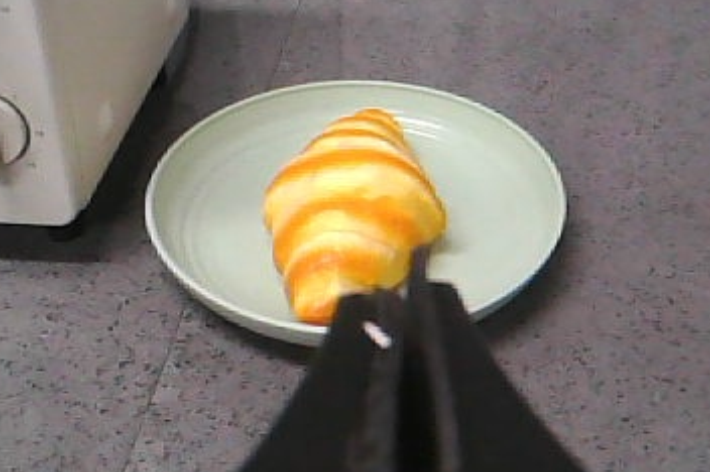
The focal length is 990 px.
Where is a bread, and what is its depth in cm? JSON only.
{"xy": [353, 202], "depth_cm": 43.0}
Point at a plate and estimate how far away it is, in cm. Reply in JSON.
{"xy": [501, 188], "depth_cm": 50.1}
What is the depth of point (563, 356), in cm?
41.8
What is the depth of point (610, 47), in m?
0.659
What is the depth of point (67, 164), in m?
0.428
